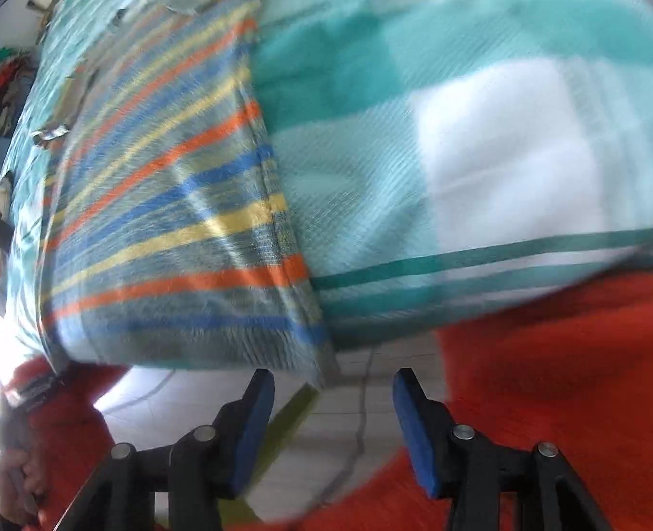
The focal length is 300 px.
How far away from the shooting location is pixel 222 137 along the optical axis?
0.14 metres

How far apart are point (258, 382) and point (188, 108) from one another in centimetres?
16.9

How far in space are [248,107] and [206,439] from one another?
0.15 m

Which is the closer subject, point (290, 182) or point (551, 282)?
point (551, 282)

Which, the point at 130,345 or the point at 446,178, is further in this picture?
the point at 130,345

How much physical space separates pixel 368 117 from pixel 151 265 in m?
0.15

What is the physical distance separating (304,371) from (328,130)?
0.11 metres

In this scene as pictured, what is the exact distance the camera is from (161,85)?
0.17 metres

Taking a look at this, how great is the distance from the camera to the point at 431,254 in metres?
0.10

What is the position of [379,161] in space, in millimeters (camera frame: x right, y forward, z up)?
(21, 114, 43)

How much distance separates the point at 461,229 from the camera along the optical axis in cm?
9.7

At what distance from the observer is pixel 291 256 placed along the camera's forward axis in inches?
5.01

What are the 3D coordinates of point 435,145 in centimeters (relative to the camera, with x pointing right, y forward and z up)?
(4.1, 10.2, 4.7)

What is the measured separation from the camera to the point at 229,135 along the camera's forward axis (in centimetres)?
14.3

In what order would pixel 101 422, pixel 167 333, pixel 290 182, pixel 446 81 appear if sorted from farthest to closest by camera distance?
pixel 101 422
pixel 167 333
pixel 290 182
pixel 446 81

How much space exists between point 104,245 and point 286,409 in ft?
1.41

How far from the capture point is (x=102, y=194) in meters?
0.19

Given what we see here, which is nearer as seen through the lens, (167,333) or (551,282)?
(551,282)

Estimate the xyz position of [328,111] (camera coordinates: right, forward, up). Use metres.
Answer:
(0.001, 0.126, 0.073)

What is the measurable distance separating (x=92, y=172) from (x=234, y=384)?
0.66 metres

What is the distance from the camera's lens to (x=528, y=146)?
82mm

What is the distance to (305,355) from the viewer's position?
0.424ft

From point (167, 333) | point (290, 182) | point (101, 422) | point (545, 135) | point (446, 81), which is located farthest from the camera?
point (101, 422)
